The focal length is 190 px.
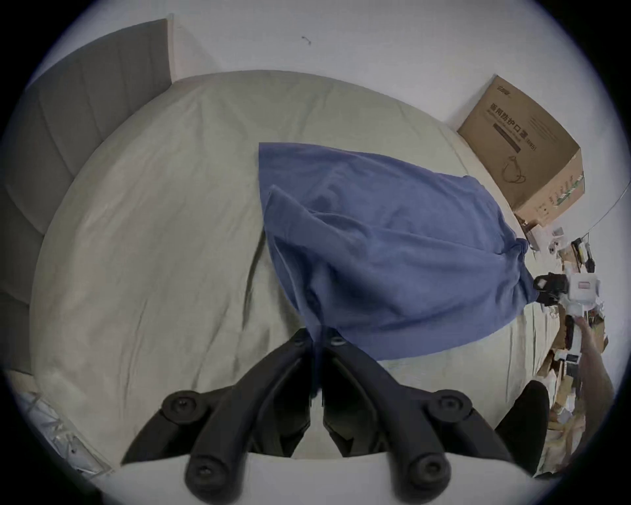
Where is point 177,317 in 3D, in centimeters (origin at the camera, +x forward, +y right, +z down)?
(13.8, -13.0, 6.0)

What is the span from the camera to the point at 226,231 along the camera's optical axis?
18.5cm

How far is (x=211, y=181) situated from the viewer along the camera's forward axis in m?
0.210

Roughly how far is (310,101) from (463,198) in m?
0.438

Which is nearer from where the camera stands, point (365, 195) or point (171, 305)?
point (171, 305)

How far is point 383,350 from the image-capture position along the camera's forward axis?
16.2 centimetres

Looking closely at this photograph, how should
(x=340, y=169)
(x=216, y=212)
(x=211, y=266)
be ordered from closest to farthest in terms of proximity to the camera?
(x=211, y=266), (x=216, y=212), (x=340, y=169)

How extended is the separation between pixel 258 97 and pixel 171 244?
1.405ft

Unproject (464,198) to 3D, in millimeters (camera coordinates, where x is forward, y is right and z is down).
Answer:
(317, 330, -123)

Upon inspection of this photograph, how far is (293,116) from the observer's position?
319 mm

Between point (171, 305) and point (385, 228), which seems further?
point (385, 228)

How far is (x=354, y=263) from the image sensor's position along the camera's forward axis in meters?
0.187

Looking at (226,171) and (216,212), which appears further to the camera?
(226,171)

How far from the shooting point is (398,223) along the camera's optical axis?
23.6 centimetres

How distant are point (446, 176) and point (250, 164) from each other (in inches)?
16.25

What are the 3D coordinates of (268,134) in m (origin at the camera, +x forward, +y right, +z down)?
(0.274, -0.080, -0.204)

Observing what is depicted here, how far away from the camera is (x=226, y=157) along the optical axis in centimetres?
23.3

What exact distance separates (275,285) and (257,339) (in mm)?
53

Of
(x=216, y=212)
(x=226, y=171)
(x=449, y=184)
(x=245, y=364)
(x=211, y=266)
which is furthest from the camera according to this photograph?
(x=449, y=184)

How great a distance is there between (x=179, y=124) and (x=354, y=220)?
0.406 metres

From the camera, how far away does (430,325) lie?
183mm

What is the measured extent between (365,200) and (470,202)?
292mm

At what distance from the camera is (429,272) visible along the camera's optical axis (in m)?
0.212
